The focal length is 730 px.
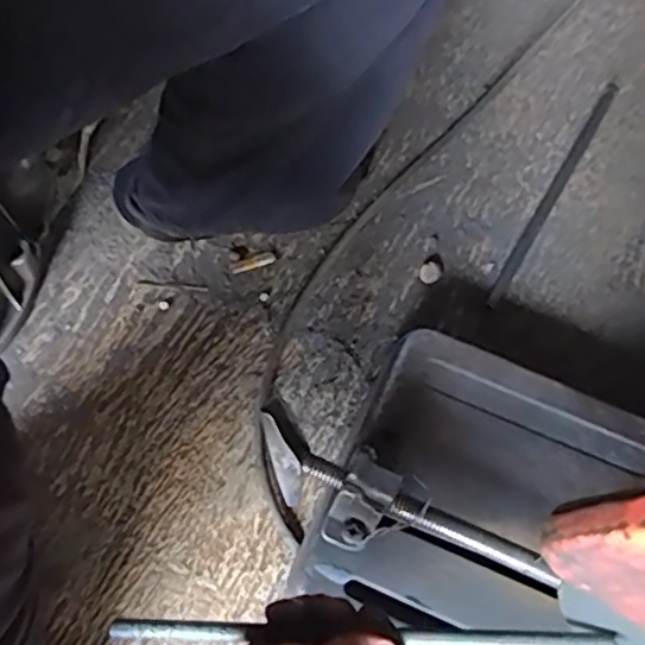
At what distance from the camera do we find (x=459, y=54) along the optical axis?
83.3cm

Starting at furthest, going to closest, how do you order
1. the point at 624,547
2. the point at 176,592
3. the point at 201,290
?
the point at 201,290 > the point at 176,592 > the point at 624,547

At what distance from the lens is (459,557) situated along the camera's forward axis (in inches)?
20.05

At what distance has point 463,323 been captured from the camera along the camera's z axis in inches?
26.87

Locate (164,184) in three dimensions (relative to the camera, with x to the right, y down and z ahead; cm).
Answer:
(-12.7, -10.8, 59.4)

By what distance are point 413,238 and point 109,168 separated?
301 mm

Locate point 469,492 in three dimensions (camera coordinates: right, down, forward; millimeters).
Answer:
(107, 126, 533)

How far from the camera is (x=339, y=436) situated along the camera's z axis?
0.621m

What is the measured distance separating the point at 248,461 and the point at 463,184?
35.8 centimetres

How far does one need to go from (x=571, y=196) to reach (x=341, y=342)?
285 millimetres

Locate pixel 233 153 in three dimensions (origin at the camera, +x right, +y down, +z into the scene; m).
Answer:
(-0.062, -0.113, 0.514)

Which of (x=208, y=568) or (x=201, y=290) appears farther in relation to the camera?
(x=201, y=290)

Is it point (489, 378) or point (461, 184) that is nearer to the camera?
point (489, 378)

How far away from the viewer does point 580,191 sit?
2.508 feet

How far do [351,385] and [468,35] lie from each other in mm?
436

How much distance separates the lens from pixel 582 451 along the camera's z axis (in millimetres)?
566

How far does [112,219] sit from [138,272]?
6.3 centimetres

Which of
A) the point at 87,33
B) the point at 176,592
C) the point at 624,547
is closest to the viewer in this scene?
the point at 624,547

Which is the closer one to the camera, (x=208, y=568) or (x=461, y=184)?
(x=208, y=568)

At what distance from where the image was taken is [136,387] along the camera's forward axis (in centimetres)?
61.8

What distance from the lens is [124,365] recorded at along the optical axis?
626 mm

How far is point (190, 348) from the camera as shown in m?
0.643

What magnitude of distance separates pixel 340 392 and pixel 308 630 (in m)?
0.264
